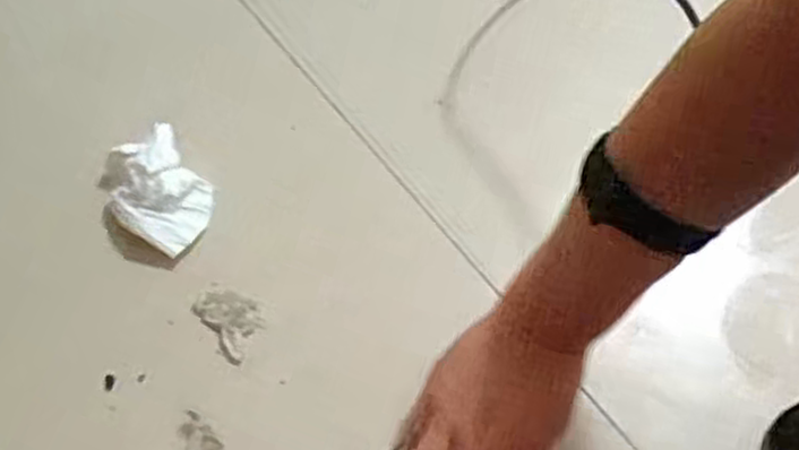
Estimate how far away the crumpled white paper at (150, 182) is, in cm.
58.5
